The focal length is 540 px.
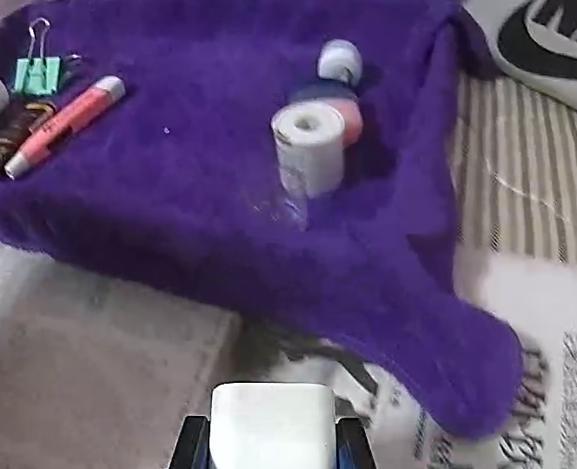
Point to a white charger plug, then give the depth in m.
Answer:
[270, 453], 0.101 m

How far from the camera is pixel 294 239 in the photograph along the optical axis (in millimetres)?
176

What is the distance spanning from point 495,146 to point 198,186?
152 mm

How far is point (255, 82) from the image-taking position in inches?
12.02

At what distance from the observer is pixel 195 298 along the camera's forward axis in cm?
20.7

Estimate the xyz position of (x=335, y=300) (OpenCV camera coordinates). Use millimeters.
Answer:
(16, 22, 178)

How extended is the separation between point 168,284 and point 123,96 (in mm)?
159

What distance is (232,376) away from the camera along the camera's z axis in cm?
18.6

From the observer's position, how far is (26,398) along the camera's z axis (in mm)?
184

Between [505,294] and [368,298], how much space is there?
6.4 cm

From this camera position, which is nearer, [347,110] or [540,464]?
[540,464]

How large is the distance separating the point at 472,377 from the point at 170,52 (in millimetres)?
288

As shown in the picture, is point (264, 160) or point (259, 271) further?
point (264, 160)

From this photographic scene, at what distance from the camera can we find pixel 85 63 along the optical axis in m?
0.352

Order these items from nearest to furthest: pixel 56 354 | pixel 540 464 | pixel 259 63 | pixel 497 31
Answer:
pixel 540 464 < pixel 56 354 < pixel 497 31 < pixel 259 63

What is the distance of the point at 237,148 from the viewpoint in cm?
26.5

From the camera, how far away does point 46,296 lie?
218mm

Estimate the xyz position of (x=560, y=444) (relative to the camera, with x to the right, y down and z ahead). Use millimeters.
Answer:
(93, 68, 153)
